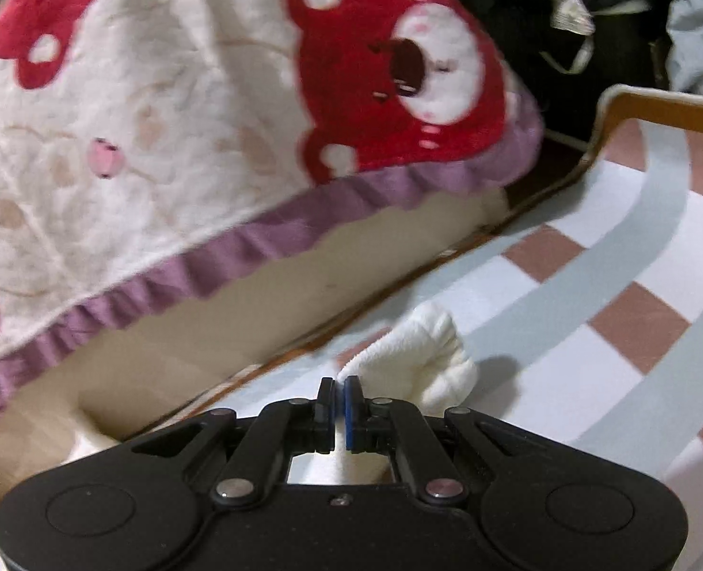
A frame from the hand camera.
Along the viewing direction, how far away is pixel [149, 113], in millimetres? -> Close to 222 mm.
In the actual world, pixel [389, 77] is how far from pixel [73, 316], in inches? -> Around 15.4 in, point to point.
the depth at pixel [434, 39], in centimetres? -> I'd estimate 24.0 cm.
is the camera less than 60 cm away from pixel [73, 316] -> Yes.
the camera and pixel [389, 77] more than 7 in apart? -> Yes.
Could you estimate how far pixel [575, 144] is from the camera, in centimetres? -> 38.7 cm or so.
